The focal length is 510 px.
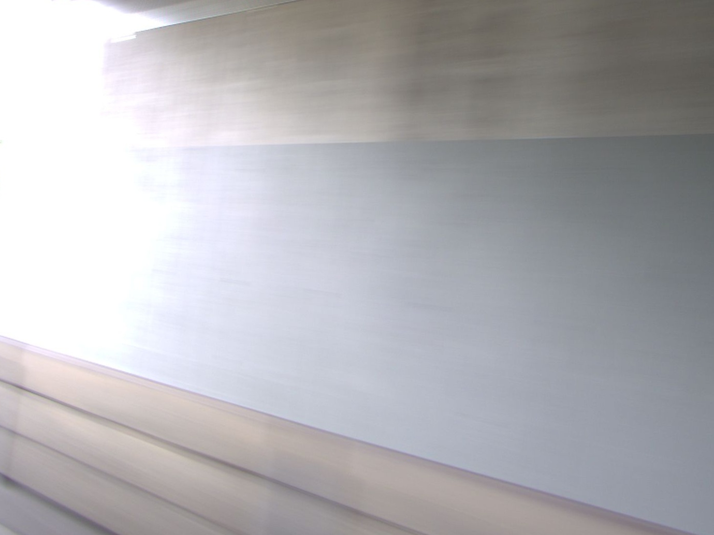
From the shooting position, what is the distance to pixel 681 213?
367 centimetres

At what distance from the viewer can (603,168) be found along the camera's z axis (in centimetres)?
389

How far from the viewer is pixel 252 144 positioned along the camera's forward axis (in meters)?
5.16

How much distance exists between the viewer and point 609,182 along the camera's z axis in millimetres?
3854

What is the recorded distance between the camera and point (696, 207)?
3.63 metres

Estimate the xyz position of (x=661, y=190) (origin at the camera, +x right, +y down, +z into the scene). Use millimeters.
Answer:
(2045, -497, 3721)

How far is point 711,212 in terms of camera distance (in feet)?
11.8

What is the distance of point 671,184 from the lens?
3706 millimetres

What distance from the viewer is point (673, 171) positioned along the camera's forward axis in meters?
3.70

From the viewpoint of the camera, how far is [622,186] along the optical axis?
380 cm

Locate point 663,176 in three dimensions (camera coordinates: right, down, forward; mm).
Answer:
(2062, -589, 3732)
